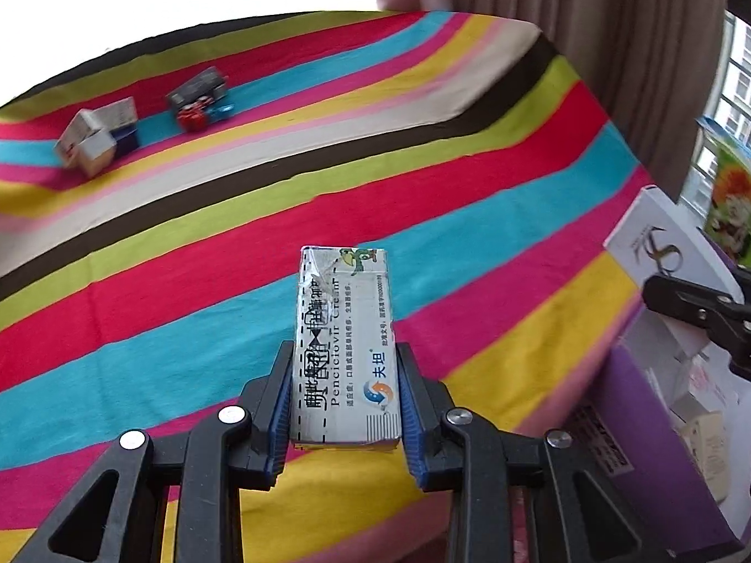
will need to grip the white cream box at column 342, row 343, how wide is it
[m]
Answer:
About 0.032 metres.
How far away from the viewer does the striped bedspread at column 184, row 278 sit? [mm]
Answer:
I'd say 209 millimetres.
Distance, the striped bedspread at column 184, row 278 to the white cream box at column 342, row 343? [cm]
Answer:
That's roughly 14.8 centimetres.
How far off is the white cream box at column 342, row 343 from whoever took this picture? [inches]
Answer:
4.2 inches or so.
